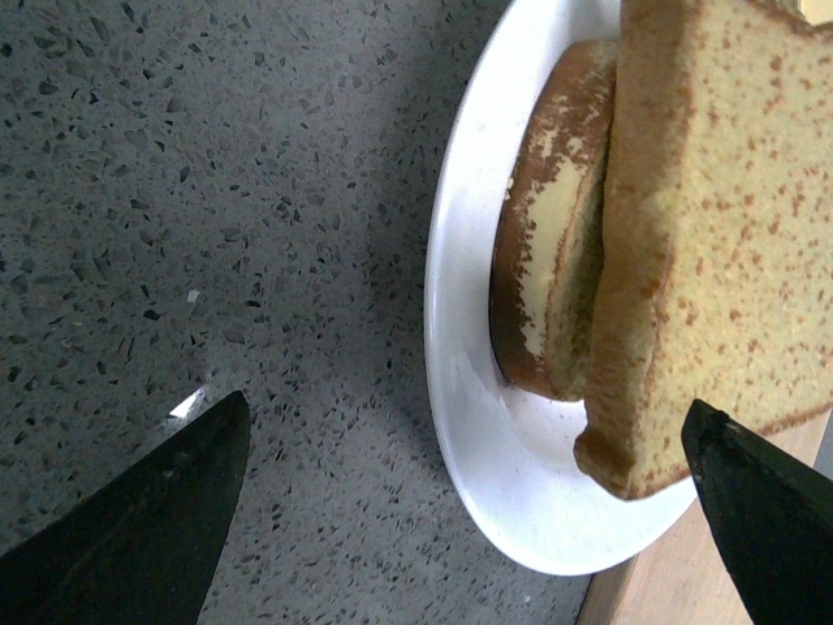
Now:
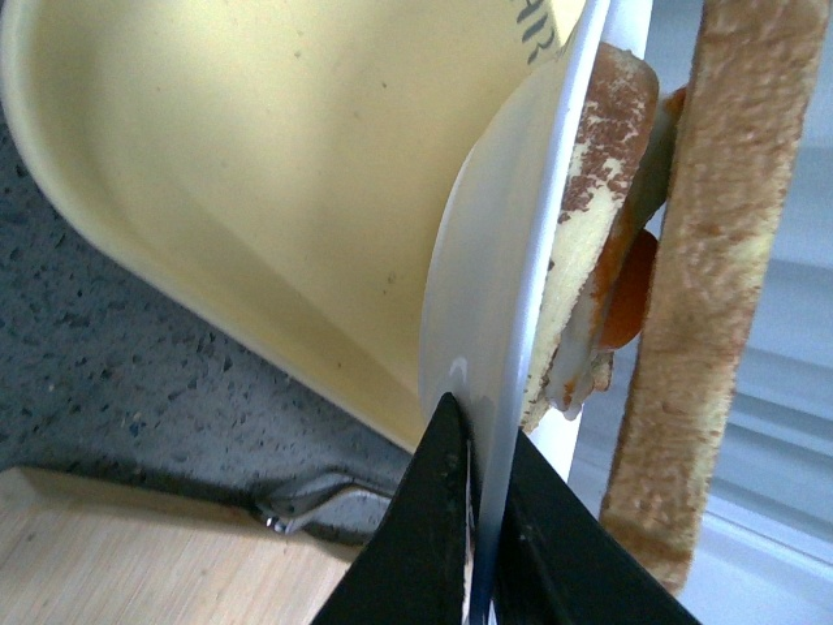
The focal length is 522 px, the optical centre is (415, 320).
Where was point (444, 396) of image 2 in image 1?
on the gripper
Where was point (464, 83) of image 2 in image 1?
out of view
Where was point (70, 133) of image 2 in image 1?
out of view
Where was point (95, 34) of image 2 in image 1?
out of view
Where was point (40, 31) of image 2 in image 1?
out of view
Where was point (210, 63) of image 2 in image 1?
out of view
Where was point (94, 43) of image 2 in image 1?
out of view
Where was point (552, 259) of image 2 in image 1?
out of view
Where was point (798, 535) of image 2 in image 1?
out of view
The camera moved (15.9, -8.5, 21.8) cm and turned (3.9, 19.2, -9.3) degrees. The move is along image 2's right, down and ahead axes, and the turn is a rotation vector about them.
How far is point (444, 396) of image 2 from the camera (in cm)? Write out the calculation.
In image 1: it moves with the camera, so can't triangulate
Estimated depth ≈ 9.7 cm
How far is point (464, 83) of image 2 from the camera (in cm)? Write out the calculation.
In image 1: out of view, so can't triangulate
Estimated depth ≈ 17.2 cm
